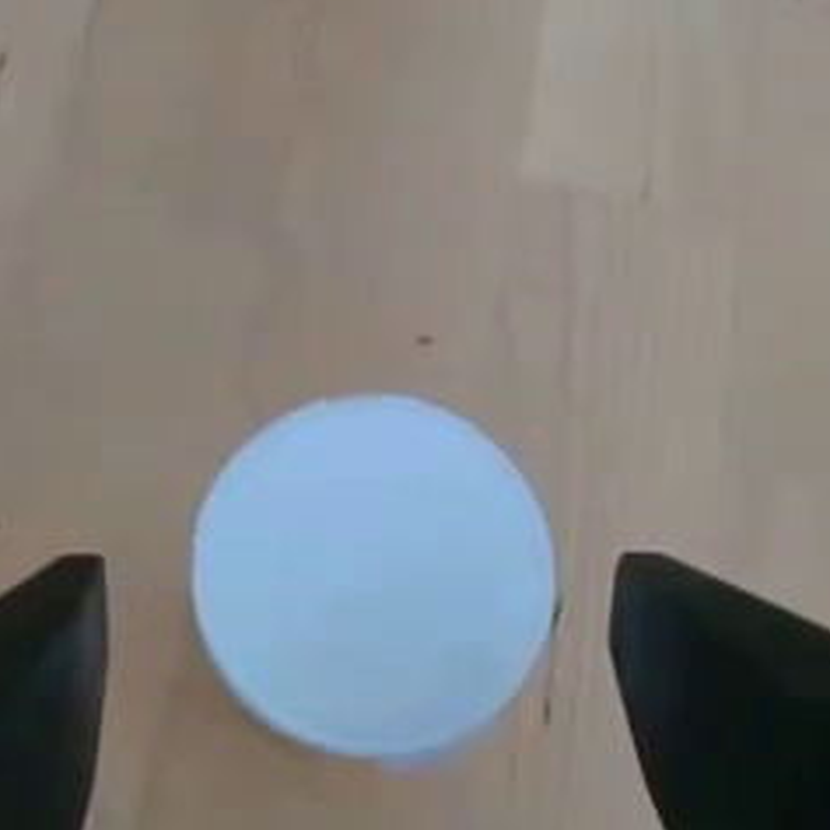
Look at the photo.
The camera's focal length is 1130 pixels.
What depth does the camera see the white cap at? Close to 13.6 cm.
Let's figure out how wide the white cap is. Looks like 4.4 cm.
